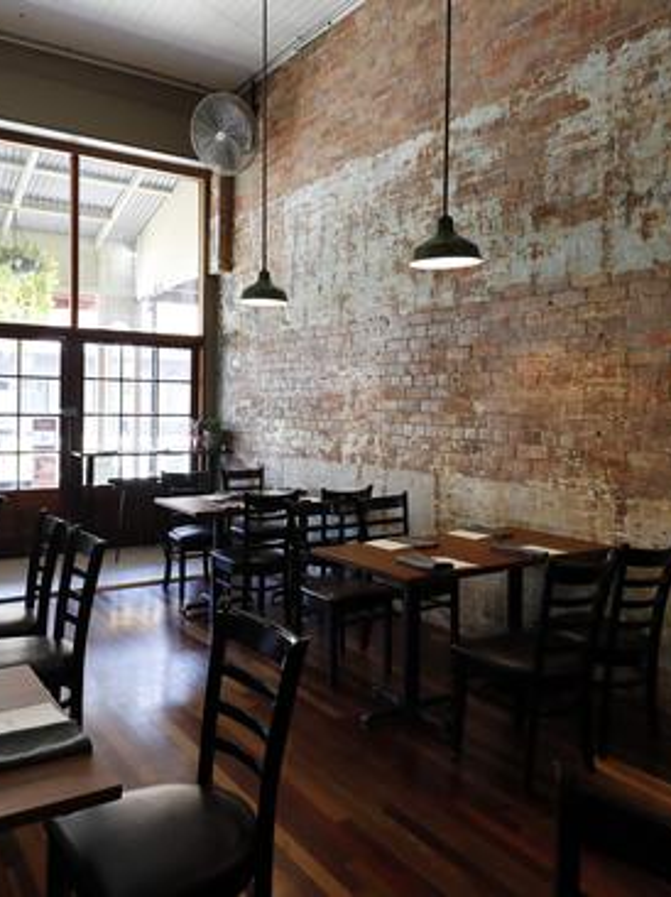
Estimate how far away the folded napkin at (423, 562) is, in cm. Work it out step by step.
Edges: (397, 557), (456, 569)
Physical size ≈ 27.1 cm
Size in pixels = √((456 − 397)² + (569 − 557)²) = 60 px
Focal length ≈ 770 px
Depth = focal length × physical size / size in pixels = 770 × 27.1 / 60 = 347.8 cm
